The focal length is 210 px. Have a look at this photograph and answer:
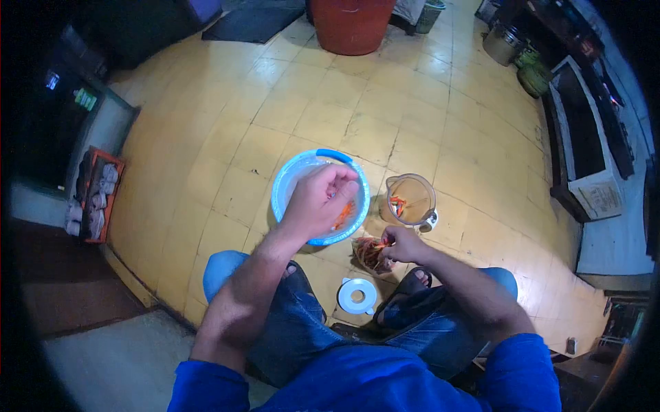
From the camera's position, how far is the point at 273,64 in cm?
83.9

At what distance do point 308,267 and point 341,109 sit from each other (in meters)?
0.634

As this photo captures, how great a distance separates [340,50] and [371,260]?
36.89 inches

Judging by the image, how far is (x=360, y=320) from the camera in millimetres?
695

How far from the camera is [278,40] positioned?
0.857m

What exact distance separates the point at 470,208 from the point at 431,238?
0.719ft

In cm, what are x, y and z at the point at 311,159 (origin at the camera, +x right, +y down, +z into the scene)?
(-6.5, -12.0, 52.9)

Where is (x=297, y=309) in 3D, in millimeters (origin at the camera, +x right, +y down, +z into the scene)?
(-81, 207, 390)

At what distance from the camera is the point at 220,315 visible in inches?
9.80

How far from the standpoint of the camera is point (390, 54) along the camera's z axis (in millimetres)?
855

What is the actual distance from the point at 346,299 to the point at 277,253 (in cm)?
49.5

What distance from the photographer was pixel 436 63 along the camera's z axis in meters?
0.860

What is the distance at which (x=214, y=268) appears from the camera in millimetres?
330

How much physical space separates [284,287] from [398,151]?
64.5 cm

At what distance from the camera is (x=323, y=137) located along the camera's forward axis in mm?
796

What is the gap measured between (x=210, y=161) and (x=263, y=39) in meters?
0.759

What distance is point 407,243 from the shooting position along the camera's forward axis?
43.1 centimetres

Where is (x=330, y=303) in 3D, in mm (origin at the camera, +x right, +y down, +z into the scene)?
(-22, 346, 706)
